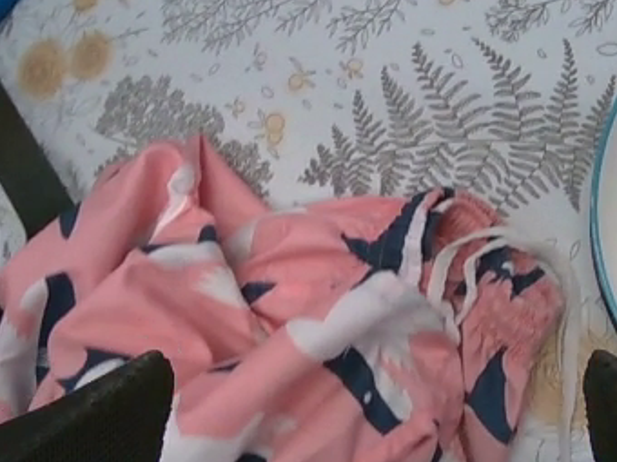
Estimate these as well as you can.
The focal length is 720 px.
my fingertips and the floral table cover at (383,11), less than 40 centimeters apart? Yes.
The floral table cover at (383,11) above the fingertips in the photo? Yes.
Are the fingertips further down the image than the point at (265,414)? No.
